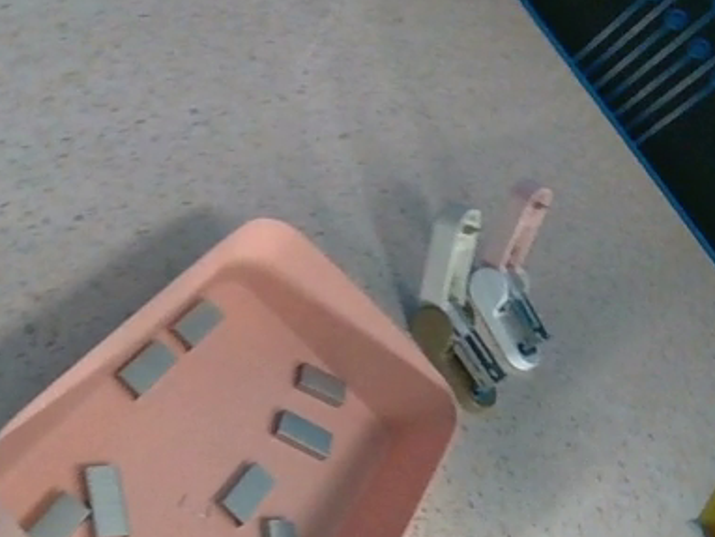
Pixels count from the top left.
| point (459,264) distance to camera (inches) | 15.6 |
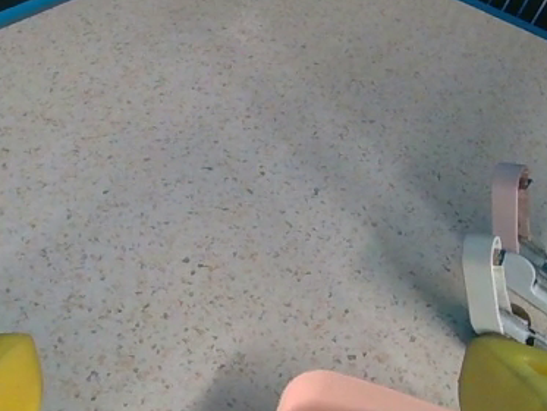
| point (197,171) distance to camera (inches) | 15.0 |
